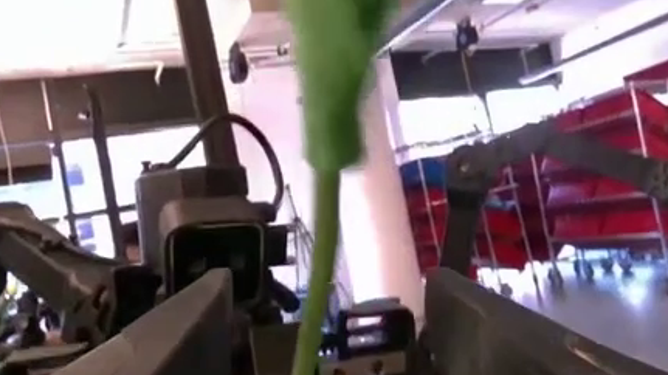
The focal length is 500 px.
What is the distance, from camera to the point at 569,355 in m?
0.069

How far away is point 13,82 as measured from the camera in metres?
3.854

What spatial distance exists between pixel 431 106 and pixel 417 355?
4.998 metres

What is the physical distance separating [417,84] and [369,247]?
5.553 feet

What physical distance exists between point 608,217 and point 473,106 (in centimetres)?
159.2

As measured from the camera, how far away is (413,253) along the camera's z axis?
480.4cm

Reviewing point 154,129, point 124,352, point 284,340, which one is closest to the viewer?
point 124,352

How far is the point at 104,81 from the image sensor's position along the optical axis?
4098 millimetres

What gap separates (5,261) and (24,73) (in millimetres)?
4338

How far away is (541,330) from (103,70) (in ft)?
15.181

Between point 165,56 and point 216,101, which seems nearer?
point 216,101

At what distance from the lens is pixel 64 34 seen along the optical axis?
12.073 ft

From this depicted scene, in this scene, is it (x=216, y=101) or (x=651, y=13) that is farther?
(x=651, y=13)

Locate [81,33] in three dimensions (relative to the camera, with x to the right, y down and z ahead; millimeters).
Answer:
(-1952, -1192, 3721)

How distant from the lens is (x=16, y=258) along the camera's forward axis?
0.379 metres

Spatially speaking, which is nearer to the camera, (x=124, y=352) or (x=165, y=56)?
(x=124, y=352)

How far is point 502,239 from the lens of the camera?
526.6cm

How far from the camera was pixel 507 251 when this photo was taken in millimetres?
5225

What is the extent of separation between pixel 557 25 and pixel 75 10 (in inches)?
172.26

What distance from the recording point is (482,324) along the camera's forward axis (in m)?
0.082

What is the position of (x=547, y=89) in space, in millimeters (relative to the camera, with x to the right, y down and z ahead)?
(2160, -998, 5399)

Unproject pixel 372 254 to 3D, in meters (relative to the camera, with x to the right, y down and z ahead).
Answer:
(0.344, 0.629, 4.705)

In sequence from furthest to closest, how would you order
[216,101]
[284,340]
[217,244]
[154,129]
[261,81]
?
[261,81] > [154,129] > [216,101] > [217,244] > [284,340]
